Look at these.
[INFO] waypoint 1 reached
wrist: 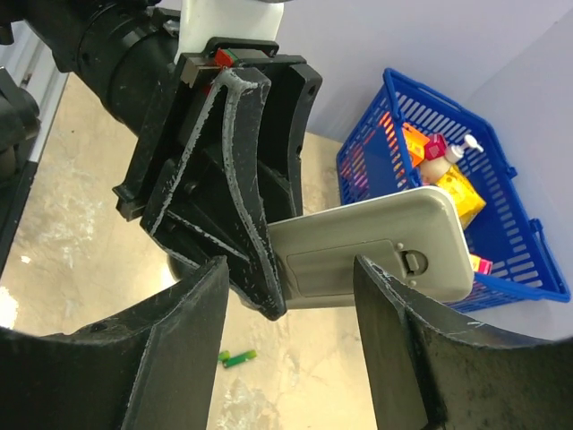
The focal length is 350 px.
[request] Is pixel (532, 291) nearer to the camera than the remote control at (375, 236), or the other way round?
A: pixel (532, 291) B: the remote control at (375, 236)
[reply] B
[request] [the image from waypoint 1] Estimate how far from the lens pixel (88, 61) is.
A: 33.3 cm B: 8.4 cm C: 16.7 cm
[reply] C
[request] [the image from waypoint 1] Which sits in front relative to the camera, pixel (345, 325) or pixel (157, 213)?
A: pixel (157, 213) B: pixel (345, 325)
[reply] A
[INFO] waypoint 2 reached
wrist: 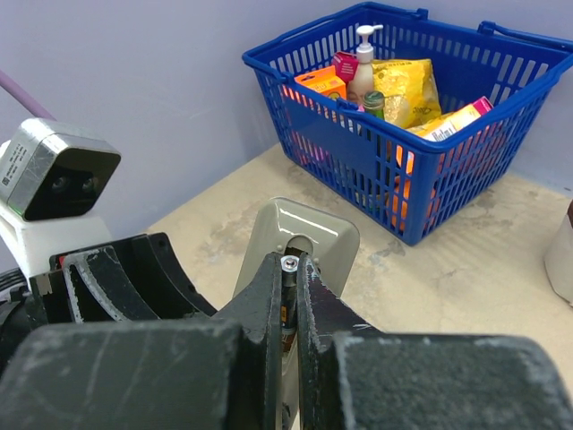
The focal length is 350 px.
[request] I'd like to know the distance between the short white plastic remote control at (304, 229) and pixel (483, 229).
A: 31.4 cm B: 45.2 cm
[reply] B
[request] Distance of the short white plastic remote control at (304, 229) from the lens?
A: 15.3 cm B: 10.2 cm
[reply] A
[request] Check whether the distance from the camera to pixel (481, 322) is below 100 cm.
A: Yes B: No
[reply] A
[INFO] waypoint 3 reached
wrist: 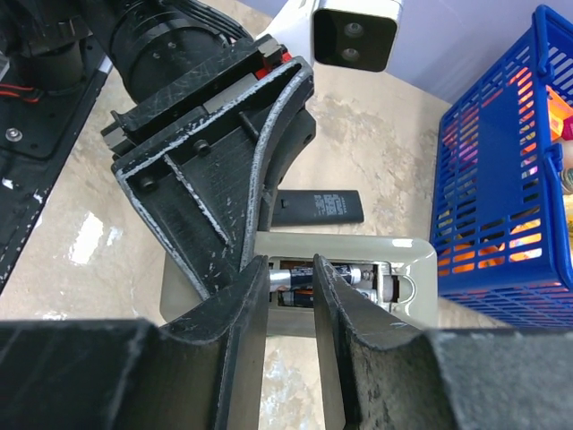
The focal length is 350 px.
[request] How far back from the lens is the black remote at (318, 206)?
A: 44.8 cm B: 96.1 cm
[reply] A
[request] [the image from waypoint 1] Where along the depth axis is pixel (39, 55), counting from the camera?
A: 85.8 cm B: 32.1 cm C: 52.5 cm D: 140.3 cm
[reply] C
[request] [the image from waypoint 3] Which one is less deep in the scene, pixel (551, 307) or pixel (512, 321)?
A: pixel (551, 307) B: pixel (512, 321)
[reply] A
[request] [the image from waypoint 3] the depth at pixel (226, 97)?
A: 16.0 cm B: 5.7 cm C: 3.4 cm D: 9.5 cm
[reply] A
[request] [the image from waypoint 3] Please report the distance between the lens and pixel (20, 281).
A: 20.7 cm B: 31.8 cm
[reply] B
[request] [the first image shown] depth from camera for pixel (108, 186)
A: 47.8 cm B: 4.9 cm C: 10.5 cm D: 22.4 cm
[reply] A
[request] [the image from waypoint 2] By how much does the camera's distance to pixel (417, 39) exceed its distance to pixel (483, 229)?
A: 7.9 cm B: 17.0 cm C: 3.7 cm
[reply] A
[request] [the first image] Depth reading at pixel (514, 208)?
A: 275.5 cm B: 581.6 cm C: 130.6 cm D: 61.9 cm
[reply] D
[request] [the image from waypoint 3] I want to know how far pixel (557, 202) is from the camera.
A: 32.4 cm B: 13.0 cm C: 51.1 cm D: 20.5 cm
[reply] A
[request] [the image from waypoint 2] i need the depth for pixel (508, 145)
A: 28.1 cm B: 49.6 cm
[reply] B
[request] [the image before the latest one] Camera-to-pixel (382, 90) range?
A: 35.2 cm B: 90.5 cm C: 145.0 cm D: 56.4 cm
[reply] D
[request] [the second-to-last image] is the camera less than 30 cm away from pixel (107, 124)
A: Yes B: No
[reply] B
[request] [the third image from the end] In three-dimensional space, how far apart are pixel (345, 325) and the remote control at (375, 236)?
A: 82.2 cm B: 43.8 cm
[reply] B
